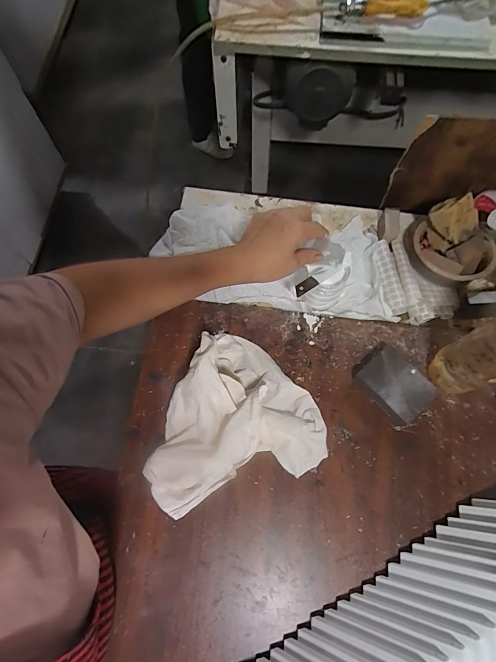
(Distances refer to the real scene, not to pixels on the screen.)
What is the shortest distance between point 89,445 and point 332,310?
128.6 cm

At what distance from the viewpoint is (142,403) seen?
0.485m

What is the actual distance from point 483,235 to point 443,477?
0.399 metres

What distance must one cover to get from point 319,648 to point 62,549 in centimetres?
32.0

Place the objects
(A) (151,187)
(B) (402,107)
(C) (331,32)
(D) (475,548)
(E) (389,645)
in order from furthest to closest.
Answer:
(A) (151,187) > (B) (402,107) > (C) (331,32) > (D) (475,548) > (E) (389,645)

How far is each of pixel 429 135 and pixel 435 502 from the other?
0.541 metres

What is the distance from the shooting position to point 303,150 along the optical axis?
5.545ft

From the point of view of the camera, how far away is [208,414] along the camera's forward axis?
1.366ft

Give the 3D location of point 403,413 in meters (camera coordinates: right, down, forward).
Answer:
(0.217, 0.121, 0.455)

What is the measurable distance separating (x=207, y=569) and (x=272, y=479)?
14.5cm

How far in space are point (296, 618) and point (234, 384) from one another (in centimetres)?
31.4

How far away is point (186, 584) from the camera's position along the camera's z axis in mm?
384

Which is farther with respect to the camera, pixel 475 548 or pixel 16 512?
pixel 475 548

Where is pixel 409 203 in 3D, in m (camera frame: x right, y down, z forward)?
(0.301, -0.222, 0.681)

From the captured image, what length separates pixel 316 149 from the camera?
5.503 ft

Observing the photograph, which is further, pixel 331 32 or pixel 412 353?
pixel 331 32

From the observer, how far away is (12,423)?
238 millimetres

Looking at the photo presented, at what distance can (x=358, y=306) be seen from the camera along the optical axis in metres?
0.570

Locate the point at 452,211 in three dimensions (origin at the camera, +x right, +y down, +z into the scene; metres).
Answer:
(0.314, -0.171, 0.558)

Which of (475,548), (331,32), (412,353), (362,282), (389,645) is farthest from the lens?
(331,32)

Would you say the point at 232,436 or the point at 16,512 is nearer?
the point at 16,512

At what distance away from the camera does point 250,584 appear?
382 mm

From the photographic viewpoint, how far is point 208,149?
7.364 feet
